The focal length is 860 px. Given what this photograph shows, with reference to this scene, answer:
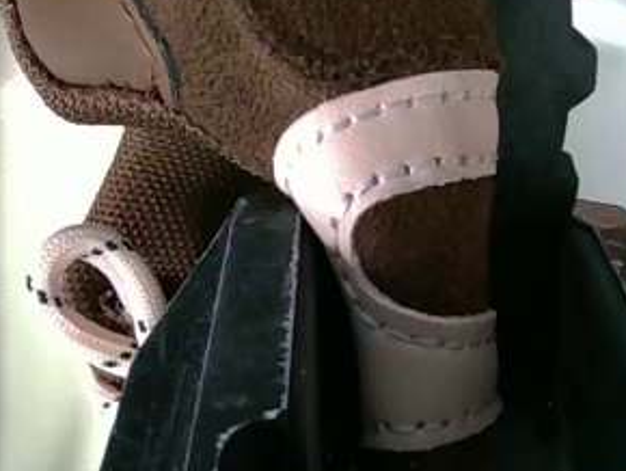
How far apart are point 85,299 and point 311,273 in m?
0.040

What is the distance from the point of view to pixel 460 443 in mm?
81

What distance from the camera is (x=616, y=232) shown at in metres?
0.077

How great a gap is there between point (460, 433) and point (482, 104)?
30 millimetres

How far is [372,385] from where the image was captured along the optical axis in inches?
3.11

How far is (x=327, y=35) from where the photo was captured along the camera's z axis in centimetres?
7.3

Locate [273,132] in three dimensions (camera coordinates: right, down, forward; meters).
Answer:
(-0.004, -0.009, 0.078)

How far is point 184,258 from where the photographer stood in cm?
9.8

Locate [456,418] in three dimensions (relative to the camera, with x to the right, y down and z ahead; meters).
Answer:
(0.013, 0.017, 0.080)

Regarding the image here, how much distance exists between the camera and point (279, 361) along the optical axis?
2.48 inches

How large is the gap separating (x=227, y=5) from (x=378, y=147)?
0.061ft

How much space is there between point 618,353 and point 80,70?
6.3 cm

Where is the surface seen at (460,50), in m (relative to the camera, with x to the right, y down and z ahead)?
(0.013, -0.016, 0.074)

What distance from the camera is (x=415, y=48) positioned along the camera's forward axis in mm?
73

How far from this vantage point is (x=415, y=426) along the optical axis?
0.080 metres

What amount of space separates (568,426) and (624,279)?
0.016 meters

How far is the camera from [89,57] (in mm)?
93
